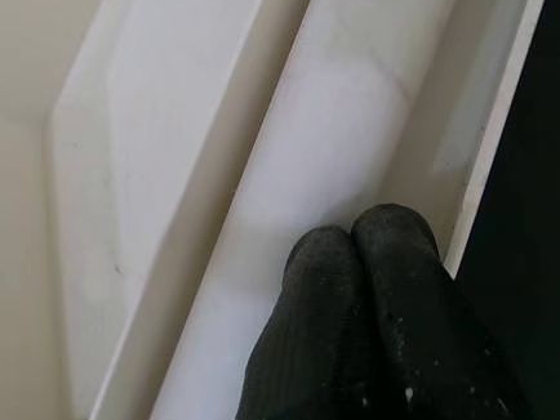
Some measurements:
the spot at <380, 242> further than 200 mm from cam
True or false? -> false
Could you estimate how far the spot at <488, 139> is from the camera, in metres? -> 0.103 m.
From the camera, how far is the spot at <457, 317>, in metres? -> Somewhere near 0.064 m.
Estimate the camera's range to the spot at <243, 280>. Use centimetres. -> I'd say 10.1 cm.
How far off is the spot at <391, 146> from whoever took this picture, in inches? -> 4.0 in, roughly.
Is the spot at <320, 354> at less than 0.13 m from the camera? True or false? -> true
